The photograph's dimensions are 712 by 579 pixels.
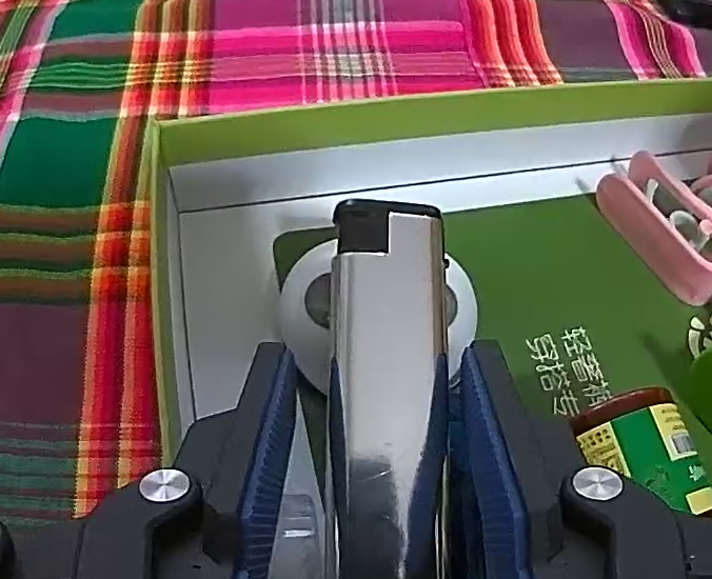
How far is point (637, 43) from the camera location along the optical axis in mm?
240

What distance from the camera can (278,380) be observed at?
0.109m

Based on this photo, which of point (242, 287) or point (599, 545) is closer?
point (599, 545)

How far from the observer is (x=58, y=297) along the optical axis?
0.160m

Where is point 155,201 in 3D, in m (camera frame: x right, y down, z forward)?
(-0.044, -0.018, 0.137)

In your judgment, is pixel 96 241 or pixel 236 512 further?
pixel 96 241

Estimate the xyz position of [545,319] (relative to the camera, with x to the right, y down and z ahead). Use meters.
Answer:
(0.049, 0.009, 0.166)

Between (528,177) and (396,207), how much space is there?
0.077 meters

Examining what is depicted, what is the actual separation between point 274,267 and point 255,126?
3.7cm

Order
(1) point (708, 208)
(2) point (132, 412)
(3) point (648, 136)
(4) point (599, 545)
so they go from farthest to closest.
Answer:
(3) point (648, 136) → (1) point (708, 208) → (2) point (132, 412) → (4) point (599, 545)

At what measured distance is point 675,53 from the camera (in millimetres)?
240

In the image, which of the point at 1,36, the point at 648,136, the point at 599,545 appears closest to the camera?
the point at 599,545

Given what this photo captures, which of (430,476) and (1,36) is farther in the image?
(1,36)

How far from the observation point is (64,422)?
143mm

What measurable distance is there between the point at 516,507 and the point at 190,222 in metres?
0.125

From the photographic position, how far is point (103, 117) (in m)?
0.195

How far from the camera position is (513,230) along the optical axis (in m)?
0.181

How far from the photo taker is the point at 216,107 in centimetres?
20.3

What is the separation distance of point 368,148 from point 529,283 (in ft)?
0.186

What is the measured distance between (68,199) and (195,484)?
12.3 centimetres

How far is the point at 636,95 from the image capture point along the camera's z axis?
0.571ft

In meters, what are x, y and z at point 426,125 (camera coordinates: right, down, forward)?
(0.019, -0.043, 0.168)

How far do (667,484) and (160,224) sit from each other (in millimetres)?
119
